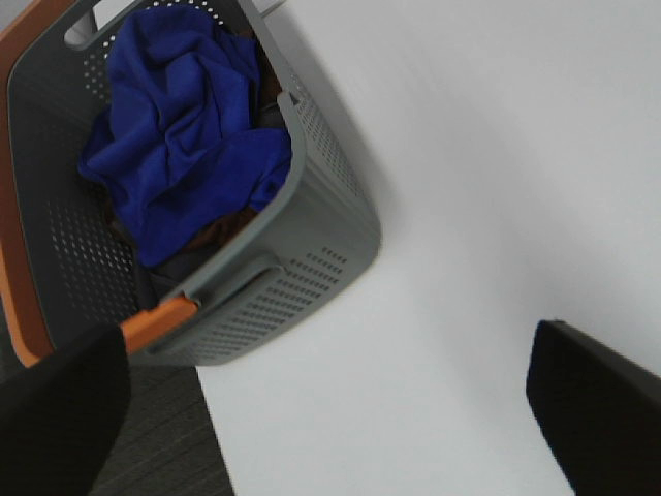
### Work out how far left or right the basket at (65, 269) is from the claw. (Unit: mm) Digits only. Positive means right.
-227

### How far must the jaws travel forward to reach the level of the blue towel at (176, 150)? (Unit: mm) Digits only.
405

### How far in front of the end effector tip, along its axis, is the basket? (Unit: mm) Digits only.
311

### Relative to the TCP, is the blue towel off to the right?
no

